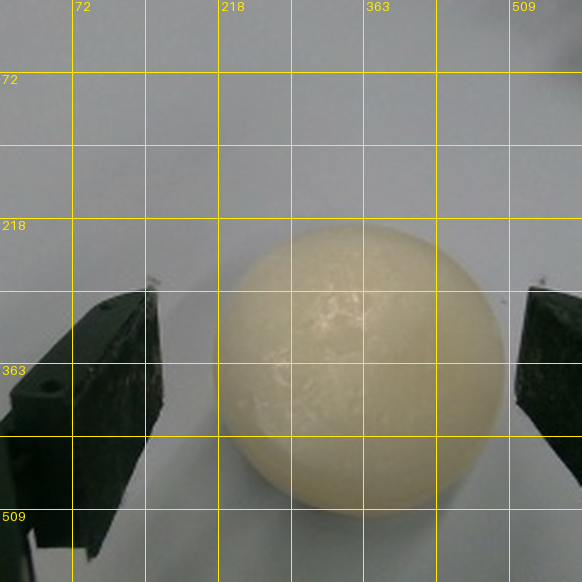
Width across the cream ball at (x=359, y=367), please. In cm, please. Edge to edge, the cream ball at (x=359, y=367) spans 6.1 cm.
